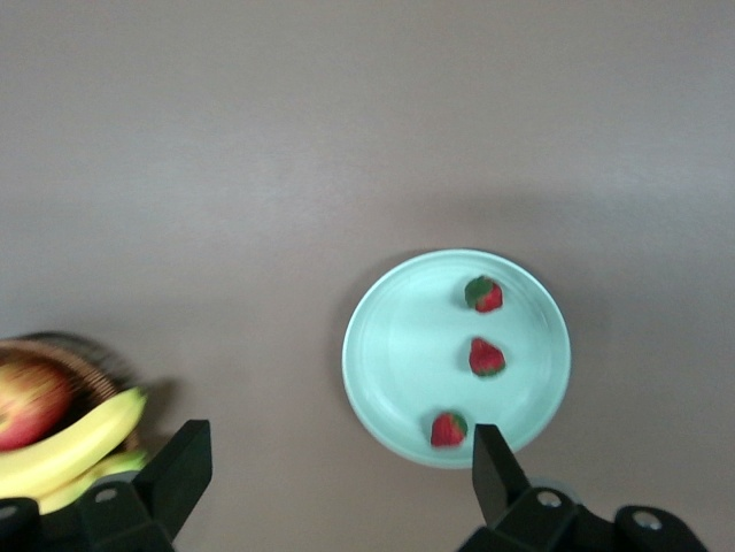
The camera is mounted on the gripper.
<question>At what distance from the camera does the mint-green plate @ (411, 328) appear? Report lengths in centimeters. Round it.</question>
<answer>41</answer>
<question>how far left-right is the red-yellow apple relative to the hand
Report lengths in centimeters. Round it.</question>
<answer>left 28</answer>
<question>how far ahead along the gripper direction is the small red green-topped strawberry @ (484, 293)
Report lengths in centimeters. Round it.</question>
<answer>21</answer>
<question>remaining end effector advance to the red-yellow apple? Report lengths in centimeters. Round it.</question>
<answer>21</answer>
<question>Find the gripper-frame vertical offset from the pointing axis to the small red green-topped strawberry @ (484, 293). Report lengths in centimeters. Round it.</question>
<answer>up 3</answer>
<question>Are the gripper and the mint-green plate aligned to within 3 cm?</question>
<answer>no</answer>
